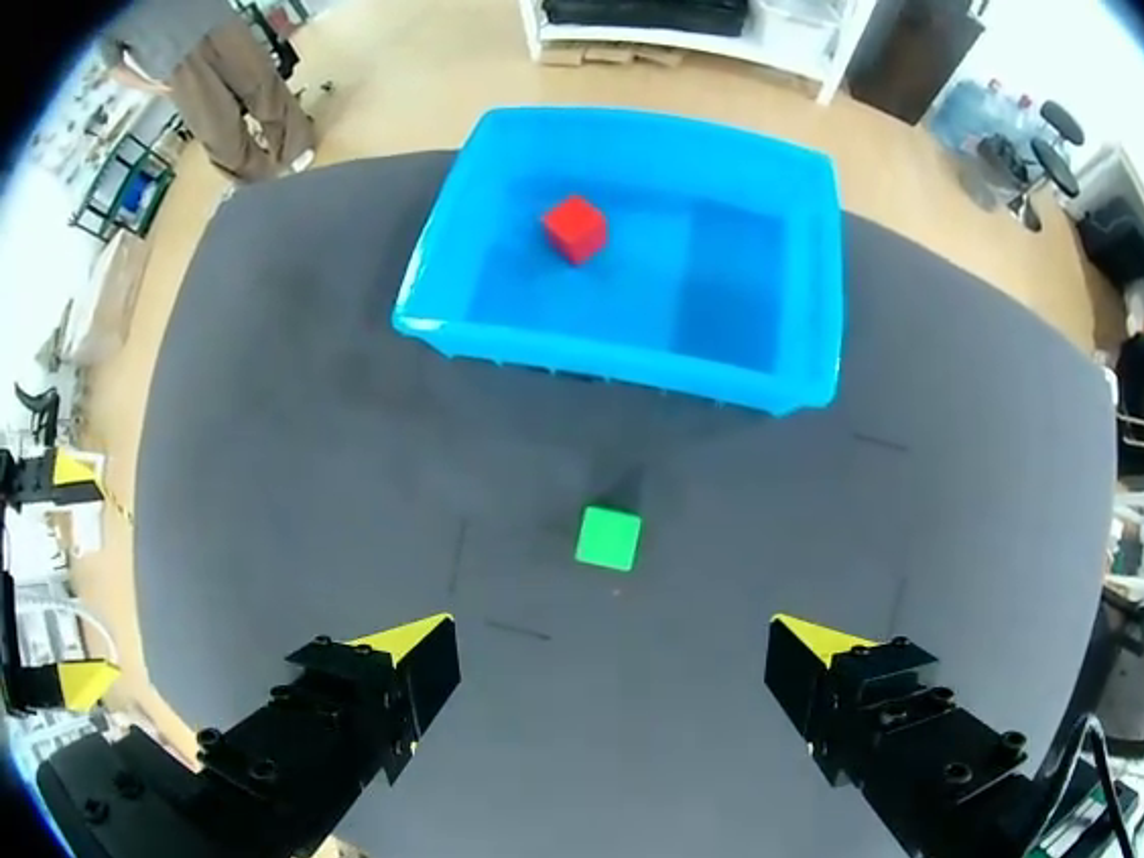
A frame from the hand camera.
Input: What's the z-distance of the green cube at (610, 537) from the camera (mm)?
Output: 225
Input: Check whether the width of the green cube at (610, 537) is under 10 mm. True or false?
Output: False
